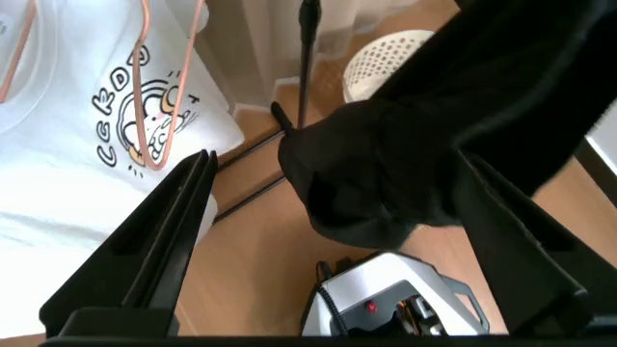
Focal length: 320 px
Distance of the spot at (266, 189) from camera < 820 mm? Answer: nope
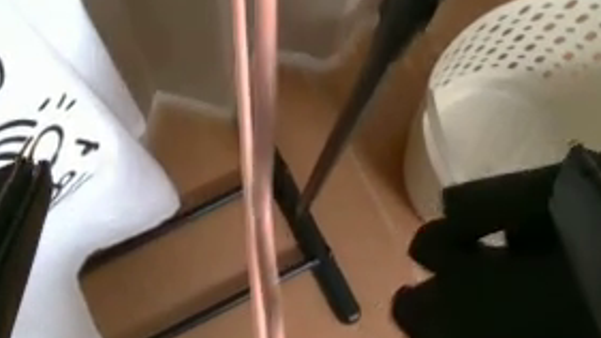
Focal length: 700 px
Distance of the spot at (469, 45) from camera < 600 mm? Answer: nope
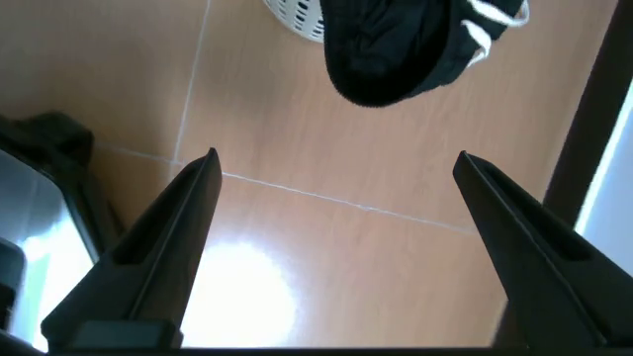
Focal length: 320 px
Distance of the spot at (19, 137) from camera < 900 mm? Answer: yep
